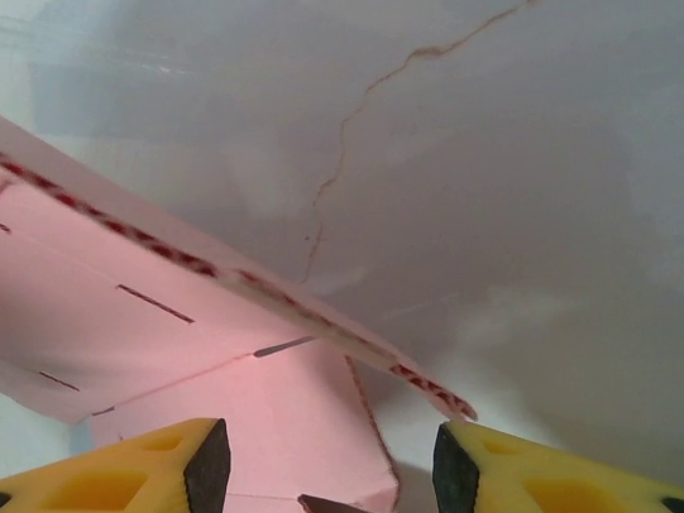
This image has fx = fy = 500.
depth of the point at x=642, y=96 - 8.0 cm
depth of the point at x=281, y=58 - 13.6 cm
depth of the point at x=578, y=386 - 9.1 cm
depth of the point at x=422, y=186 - 10.9 cm
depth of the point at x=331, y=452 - 13.1 cm
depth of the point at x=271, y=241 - 14.7 cm
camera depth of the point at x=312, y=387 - 13.2 cm
